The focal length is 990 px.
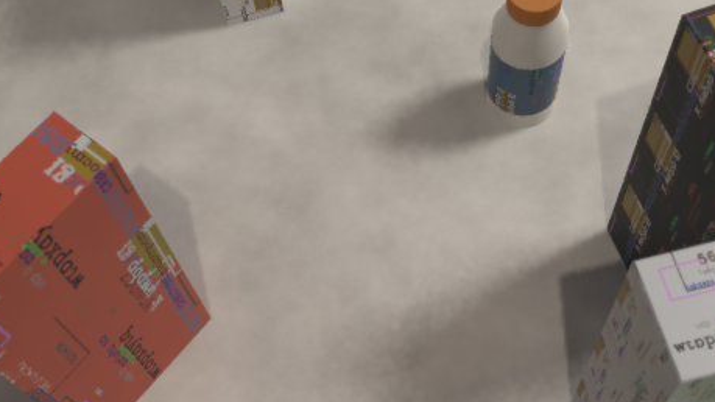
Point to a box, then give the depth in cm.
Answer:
(56, 279), 42.5 cm

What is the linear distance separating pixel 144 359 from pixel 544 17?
11.18 inches

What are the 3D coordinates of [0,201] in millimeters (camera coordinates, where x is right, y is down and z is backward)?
(-144, 0, -404)

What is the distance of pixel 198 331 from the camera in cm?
57.3

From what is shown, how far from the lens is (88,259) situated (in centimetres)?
43.6

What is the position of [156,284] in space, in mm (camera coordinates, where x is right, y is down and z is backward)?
(-101, 42, -500)

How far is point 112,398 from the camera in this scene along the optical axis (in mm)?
532

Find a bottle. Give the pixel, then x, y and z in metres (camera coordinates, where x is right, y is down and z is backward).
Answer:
(527, 50), at (0.095, -0.084, -0.553)

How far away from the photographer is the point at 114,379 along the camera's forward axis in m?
0.52

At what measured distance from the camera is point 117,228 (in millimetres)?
441

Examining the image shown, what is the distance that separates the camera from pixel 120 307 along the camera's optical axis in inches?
19.04

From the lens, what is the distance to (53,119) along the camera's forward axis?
420mm

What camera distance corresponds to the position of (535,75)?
57.1 cm
